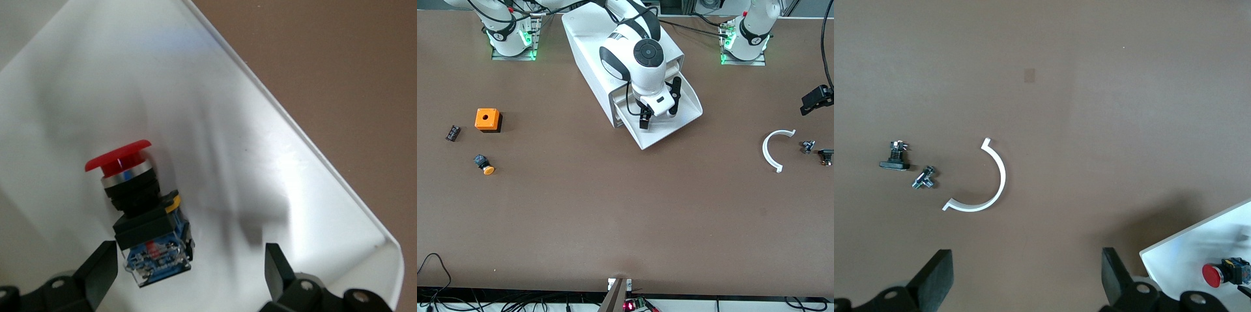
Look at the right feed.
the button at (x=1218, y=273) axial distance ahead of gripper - 0.27m
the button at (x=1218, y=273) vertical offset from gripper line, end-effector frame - Down 0.17m
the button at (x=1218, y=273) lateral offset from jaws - Right 0.32m
